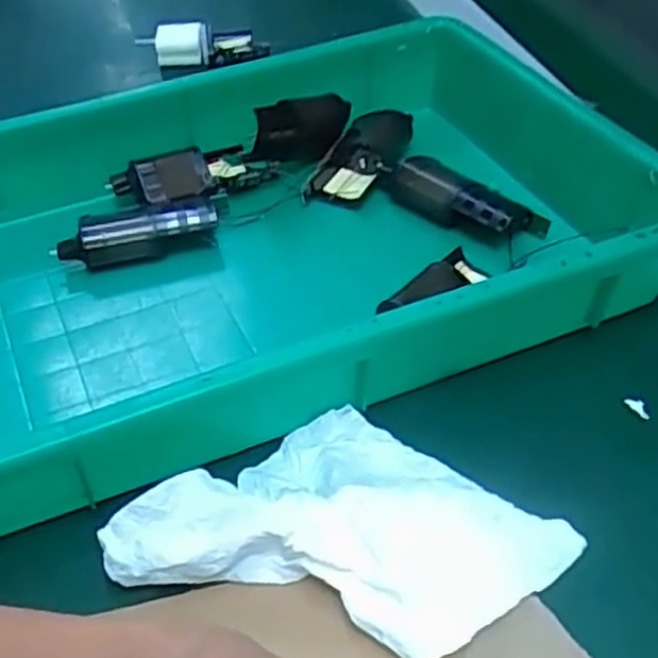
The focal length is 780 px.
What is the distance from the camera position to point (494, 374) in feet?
1.258

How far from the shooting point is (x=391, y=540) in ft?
0.937

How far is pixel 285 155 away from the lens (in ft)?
1.582

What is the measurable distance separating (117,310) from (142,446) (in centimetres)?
13.5

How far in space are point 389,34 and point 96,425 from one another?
34.0 centimetres

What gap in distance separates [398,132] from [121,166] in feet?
0.573

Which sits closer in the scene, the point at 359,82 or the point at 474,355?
the point at 474,355

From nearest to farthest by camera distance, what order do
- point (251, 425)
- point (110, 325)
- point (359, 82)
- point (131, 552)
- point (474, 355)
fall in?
point (131, 552), point (251, 425), point (474, 355), point (110, 325), point (359, 82)

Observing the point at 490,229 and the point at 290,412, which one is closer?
the point at 290,412

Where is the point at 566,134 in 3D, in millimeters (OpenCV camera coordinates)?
(128, -105, 444)

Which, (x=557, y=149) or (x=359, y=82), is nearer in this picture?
(x=557, y=149)

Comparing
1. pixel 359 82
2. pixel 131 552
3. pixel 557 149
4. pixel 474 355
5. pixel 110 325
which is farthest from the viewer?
pixel 359 82

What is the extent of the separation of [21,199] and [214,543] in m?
0.276

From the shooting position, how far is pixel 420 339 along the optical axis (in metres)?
0.324

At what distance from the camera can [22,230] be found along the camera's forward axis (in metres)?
0.459

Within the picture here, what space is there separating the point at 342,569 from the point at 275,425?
0.259ft

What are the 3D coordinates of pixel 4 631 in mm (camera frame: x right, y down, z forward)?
(-92, 86, 210)

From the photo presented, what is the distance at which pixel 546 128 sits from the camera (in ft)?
1.503

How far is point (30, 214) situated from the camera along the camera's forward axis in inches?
18.25

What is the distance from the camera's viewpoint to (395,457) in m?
0.334

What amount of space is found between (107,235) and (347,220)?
14.2 centimetres

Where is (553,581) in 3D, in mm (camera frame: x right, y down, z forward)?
(81, 93, 291)

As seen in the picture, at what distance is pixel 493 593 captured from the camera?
0.281 meters
